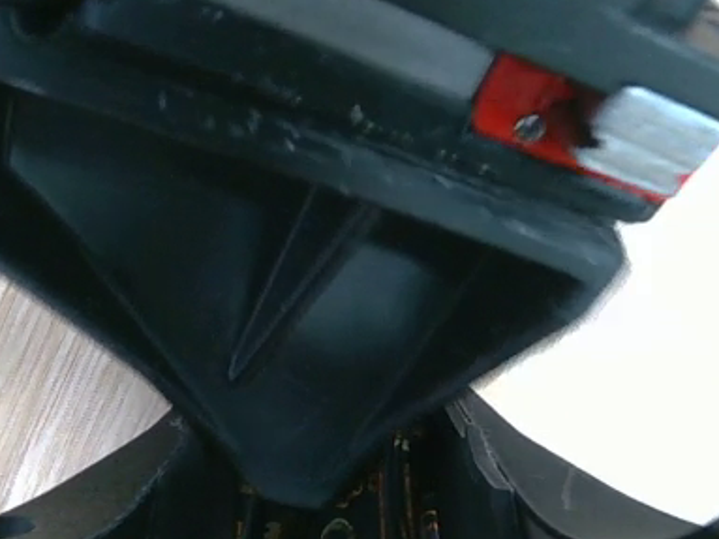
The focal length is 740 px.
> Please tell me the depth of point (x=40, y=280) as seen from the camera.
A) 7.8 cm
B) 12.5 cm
A
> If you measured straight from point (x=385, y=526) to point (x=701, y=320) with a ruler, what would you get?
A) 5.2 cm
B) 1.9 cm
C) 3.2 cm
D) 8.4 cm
D
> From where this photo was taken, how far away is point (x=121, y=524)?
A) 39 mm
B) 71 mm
B
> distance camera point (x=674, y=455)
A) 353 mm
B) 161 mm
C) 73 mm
B
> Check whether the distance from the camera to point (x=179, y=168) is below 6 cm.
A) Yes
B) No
B
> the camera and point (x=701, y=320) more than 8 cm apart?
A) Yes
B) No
A
